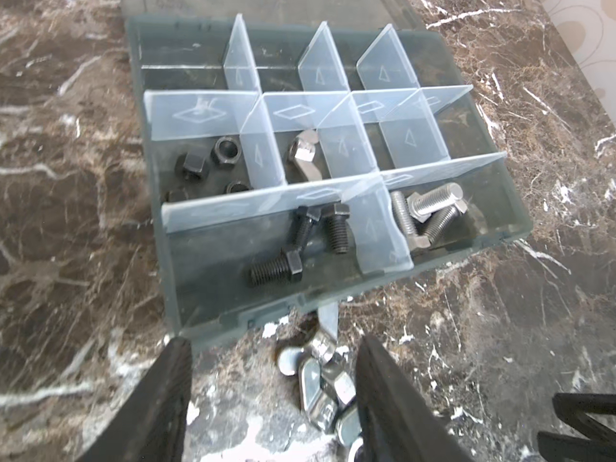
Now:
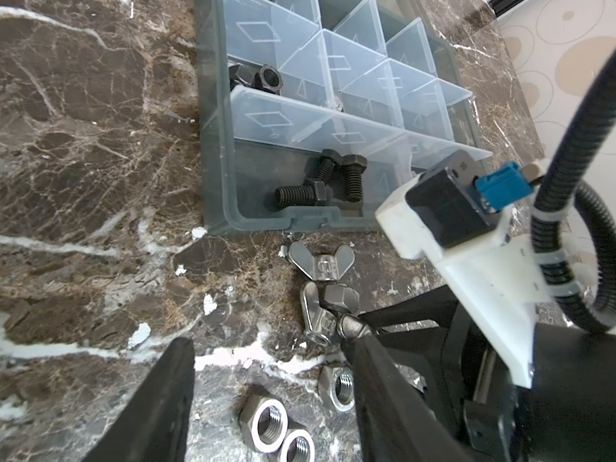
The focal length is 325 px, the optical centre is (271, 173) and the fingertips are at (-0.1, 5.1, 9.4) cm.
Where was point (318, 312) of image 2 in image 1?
[317, 397]
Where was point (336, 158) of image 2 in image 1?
[313, 214]
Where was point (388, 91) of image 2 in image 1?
[358, 126]
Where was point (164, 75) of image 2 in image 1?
[118, 183]
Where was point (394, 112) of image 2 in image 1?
[365, 151]
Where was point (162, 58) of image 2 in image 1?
[113, 166]
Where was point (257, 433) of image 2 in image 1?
out of view
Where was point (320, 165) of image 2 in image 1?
[297, 226]
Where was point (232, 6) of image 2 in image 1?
[159, 109]
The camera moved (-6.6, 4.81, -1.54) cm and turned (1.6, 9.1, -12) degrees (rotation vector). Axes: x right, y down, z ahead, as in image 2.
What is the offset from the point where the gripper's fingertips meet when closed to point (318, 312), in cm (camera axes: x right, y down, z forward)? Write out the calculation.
Same point in image 1: (317, 397)
Lens distortion: small
With the camera's turn undone = (317, 397) rotated by (-1.6, -9.1, 12) degrees = (216, 410)
Parallax in x = 216 − 318 = -102 px
Pixels from centre = 216 − 271 = -55 px
Depth = (focal length × move right − pixels from centre × move ahead) ÷ parallax = (325 × (-6.6) − (-55) × (-1.54)) ÷ (-102) = (-2145 − 84.7) ÷ (-102) = -2229.7 ÷ (-102) = 21.9 cm
Right of the camera ≈ 3.2 cm
Down from the camera ≈ 8.8 cm
From the fingertips = (right, down, depth) − fingertips = (3.2, 8.8, 21.9) − (-0.1, 5.1, 9.4) = (3.3, 3.7, 12.5) cm
Between the fingers? no
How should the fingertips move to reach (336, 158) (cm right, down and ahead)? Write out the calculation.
Same point in image 1: (313, 214)
Lens distortion: small
With the camera's turn undone = (313, 214) rotated by (-1.6, -9.1, 12) degrees = (251, 225)
Parallax in x = 251 − 336 = -85 px
Pixels from centre = 251 − 271 = -20 px
Depth = (focal length × move right − pixels from centre × move ahead) ÷ parallax = (325 × (-6.6) − (-20) × (-1.54)) ÷ (-85) = (-2145 − 30.8) ÷ (-85) = -2175.8 ÷ (-85) = 25.6 cm
Right of the camera = (x − centre x) × depth ÷ focal length = (336 − 271) × 25.6 ÷ 325 = 5.1 cm
Down from the camera = (y − centre y) × depth ÷ focal length = (158 − 173) × 25.6 ÷ 325 = -1.2 cm
From the fingertips = (right, down, depth) − fingertips = (5.1, -1.2, 25.6) − (-0.1, 5.1, 9.4) = (5.2, -6.3, 16.2) cm
Between the fingers? no
